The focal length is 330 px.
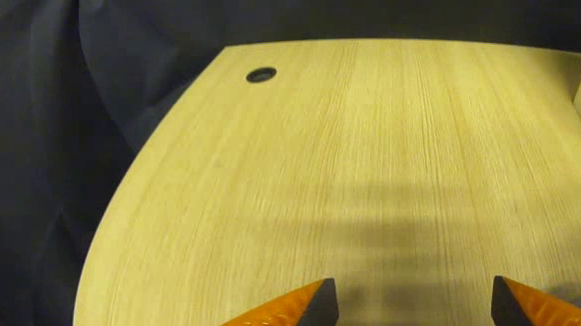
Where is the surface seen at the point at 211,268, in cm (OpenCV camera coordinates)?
(-7.6, 10.1, 26.3)

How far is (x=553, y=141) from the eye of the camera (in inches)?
10.15

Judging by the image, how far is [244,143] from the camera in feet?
1.175

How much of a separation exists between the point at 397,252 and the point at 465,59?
33.9 centimetres

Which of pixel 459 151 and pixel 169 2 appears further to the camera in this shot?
pixel 169 2

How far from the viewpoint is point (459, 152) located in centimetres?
27.7

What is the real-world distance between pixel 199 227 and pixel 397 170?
0.652 feet

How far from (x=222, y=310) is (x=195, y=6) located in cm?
48.4

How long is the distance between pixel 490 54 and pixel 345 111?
0.857 feet

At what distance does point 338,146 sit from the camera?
32.2cm

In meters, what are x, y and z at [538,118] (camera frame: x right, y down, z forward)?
(0.281, -0.060, 0.282)

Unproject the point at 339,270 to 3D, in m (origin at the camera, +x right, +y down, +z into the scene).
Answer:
(0.033, 0.094, 0.233)

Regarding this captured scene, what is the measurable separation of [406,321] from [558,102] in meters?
0.359

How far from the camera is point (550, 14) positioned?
0.321 metres

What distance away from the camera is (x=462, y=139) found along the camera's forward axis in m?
0.288

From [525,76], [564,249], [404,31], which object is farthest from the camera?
[404,31]

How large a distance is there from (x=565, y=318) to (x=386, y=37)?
0.485 meters

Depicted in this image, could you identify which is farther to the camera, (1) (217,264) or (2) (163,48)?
(2) (163,48)

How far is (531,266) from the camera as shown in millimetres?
186

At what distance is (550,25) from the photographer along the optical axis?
0.336 m

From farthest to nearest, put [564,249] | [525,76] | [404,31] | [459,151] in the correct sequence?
[404,31] > [525,76] > [459,151] > [564,249]

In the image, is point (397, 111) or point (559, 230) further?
point (397, 111)

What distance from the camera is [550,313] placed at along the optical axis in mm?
77
